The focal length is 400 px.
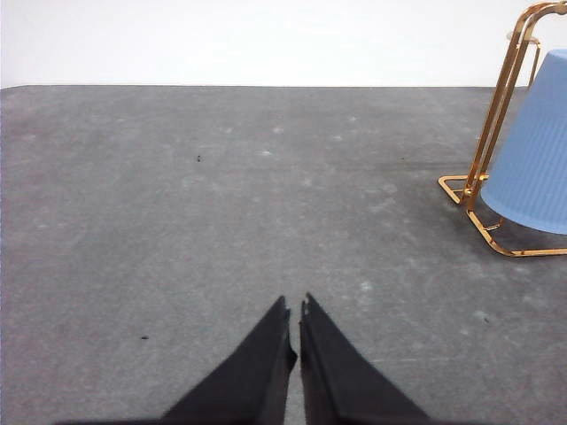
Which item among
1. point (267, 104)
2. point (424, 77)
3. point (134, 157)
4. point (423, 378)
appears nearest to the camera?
point (423, 378)

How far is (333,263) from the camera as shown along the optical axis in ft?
1.023

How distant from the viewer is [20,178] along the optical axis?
1.334ft

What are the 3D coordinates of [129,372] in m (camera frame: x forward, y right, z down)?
(0.228, -0.093, 0.091)

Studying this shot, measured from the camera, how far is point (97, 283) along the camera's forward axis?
286 mm

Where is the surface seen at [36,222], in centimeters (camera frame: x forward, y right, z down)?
(34.5, -22.0, 0.9)

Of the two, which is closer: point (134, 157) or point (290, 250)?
point (290, 250)

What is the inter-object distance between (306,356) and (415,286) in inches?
8.48

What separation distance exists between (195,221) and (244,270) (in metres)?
0.079

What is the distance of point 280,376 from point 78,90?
2.286 feet

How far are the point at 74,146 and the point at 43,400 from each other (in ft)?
1.116

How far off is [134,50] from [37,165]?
1.011 feet

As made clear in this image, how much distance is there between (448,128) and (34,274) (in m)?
0.503

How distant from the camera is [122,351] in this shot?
0.240 metres

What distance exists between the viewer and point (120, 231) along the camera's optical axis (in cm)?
33.8

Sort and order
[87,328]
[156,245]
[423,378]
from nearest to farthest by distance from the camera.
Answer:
[423,378]
[87,328]
[156,245]

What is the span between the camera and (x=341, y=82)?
2.305ft

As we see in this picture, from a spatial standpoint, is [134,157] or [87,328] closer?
[87,328]

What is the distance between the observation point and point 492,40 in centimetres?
67.9

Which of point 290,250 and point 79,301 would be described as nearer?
point 79,301

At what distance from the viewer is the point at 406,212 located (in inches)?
14.78

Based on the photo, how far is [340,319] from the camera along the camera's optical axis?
26.5cm

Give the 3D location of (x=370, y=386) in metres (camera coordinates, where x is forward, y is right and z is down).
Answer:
(0.077, 0.014, 0.033)
